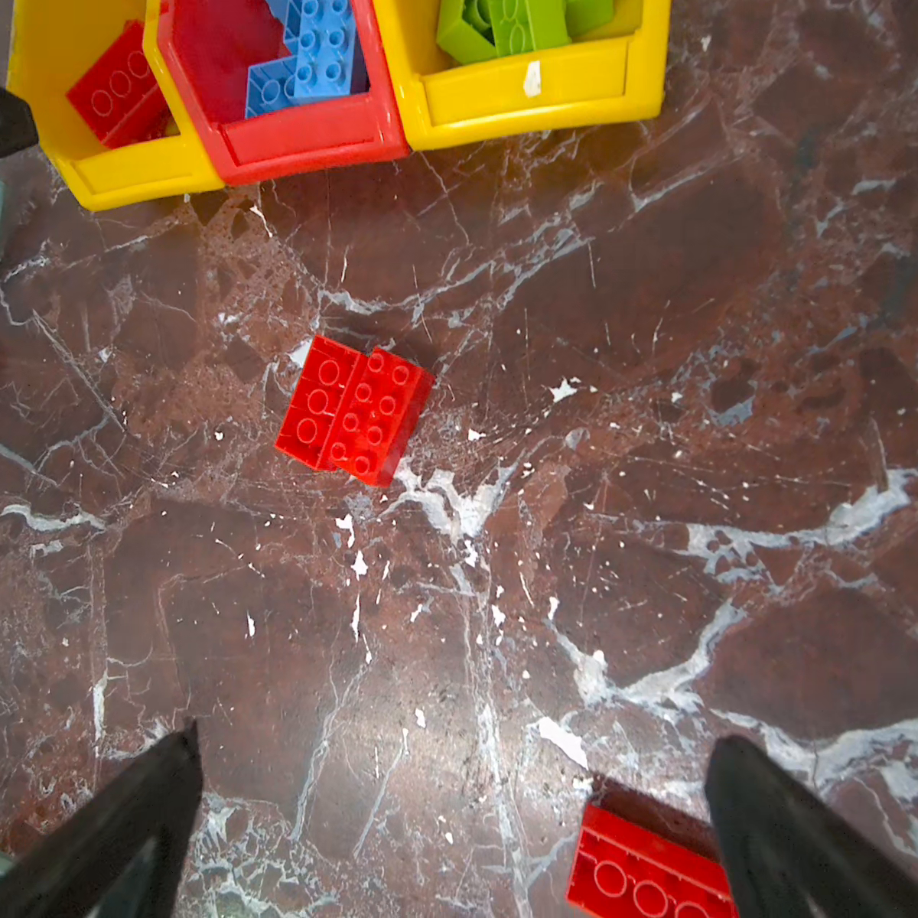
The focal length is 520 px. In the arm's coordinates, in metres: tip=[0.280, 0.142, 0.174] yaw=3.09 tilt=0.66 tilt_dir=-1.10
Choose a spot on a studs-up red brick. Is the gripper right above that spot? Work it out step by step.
Studs-up red brick: at (360, 399)
Spot straight below the gripper: (574, 609)
Gap right in the picture ≈ -0.103 m
Gap up in the picture ≈ 0.098 m
Picture right, in the arm's axes = (cos(yaw), sin(yaw)) = (cos(3.09), sin(3.09)) = (-0.999, 0.052)
Picture up, in the arm's axes = (-sin(yaw), cos(yaw)) = (-0.052, -0.999)
Move = gap right × picture right + gap up × picture up = -0.103 × (-0.999, 0.052) + 0.098 × (-0.052, -0.999) = (0.098, -0.103) m
Target = tip + move = (0.280, 0.142) + (0.098, -0.103) = (0.378, 0.039) m
Distance to move = √(0.098² + (-0.103)²) = 0.142 m
Lined up (within 0.02 m)? 0.142 ≥ 0.02, so no
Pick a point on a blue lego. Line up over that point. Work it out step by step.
Blue lego: at (268, 78)
Spot straight below the gripper: (574, 609)
Gap right in the picture ≈ -0.170 m
Gap up in the picture ≈ 0.287 m
Picture right, in the arm's axes = (cos(yaw), sin(yaw)) = (cos(3.09), sin(3.09)) = (-0.999, 0.052)
Picture up, in the arm's axes = (-sin(yaw), cos(yaw)) = (-0.052, -0.999)
Move = gap right × picture right + gap up × picture up = -0.170 × (-0.999, 0.052) + 0.287 × (-0.052, -0.999) = (0.155, -0.296) m
Target = tip + move = (0.280, 0.142) + (0.155, -0.296) = (0.435, -0.154) m
Distance to move = √(0.155² + (-0.296)²) = 0.334 m
Already lined up (within 0.02 m)? 0.334 ≥ 0.02, so no
